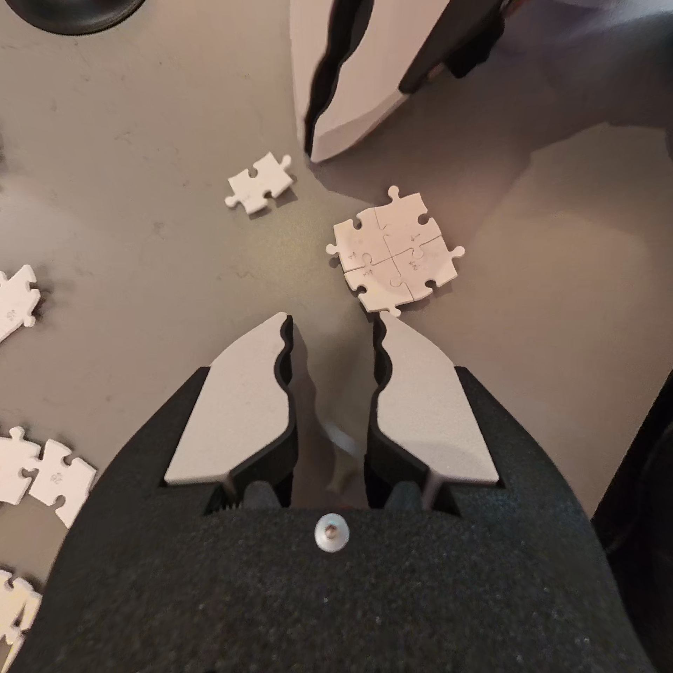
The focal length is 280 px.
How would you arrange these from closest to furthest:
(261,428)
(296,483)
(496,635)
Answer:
(496,635), (261,428), (296,483)

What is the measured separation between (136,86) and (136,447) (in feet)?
0.67

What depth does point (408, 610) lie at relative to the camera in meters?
0.04

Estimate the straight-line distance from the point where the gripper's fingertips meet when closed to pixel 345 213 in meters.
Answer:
0.06

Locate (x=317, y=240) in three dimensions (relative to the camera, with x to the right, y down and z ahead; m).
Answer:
(-0.011, -0.053, 0.155)

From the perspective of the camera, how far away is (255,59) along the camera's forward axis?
164mm

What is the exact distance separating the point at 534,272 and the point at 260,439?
166 millimetres

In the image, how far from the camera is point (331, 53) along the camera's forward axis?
11.6cm

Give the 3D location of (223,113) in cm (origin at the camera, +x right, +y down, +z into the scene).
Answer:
(-6.4, -12.7, 16.1)

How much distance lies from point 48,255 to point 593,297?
0.973ft

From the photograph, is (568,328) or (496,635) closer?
(496,635)

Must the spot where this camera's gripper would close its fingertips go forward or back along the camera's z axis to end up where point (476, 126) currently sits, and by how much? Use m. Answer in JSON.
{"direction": "forward", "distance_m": 0.020}

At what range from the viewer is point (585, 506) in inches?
5.69

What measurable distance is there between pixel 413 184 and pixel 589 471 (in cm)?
17.9

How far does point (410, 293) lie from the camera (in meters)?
0.15

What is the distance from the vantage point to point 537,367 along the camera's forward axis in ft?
0.49

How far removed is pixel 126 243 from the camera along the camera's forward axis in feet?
0.50

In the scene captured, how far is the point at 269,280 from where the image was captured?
6.02 inches

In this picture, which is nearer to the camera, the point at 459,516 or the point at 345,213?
the point at 459,516

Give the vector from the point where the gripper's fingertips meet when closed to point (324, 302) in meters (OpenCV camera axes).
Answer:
(-0.005, -0.009, 0.009)

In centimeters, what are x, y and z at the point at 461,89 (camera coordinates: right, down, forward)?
(7.3, -14.4, 16.5)

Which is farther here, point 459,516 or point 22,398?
point 22,398

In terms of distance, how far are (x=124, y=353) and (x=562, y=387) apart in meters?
0.23

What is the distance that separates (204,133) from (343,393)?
0.541ft

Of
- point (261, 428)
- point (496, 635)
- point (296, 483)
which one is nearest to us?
point (496, 635)

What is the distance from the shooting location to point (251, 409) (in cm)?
7.7

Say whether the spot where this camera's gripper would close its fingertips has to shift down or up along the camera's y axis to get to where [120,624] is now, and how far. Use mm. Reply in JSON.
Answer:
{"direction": "down", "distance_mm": 50}
